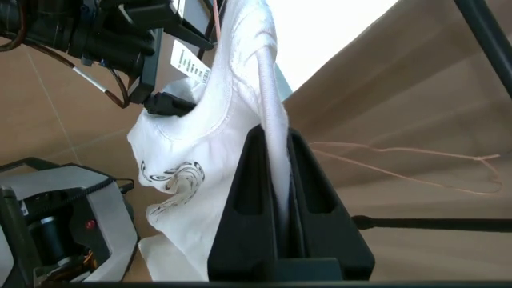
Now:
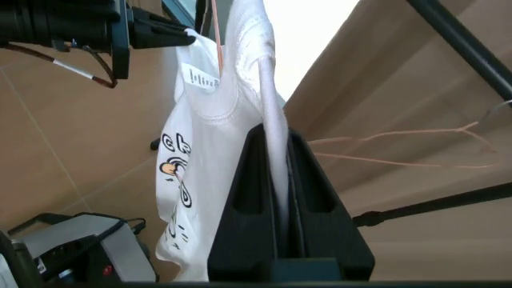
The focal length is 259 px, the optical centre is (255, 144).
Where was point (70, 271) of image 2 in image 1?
[52, 219]
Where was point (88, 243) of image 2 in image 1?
[74, 195]
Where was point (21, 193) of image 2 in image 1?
[9, 132]
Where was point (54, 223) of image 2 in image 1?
[41, 169]
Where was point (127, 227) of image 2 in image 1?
[115, 186]
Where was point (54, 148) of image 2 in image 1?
[49, 91]
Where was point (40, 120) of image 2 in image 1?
[38, 59]
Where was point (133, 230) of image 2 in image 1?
[120, 189]
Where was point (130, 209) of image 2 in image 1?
[120, 167]
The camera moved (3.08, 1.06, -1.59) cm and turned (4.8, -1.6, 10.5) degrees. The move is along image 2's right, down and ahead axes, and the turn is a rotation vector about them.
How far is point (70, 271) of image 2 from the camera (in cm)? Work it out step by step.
Match in image 1: (52, 219)
Lens distortion: small
Corrected for the turn = (52, 219) rotated by (-4.8, 1.6, -10.5) degrees = (76, 277)
Parallax in x = 76 - 70 = 6 px, too small to triangulate
Depth ≈ 82.8 cm
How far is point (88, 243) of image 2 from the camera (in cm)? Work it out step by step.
Match in image 1: (74, 195)
Lens distortion: small
Corrected for the turn = (74, 195) rotated by (-4.8, 1.6, -10.5) degrees = (94, 249)
Parallax in x = 94 - 88 = 6 px, too small to triangulate
Depth ≈ 84.5 cm
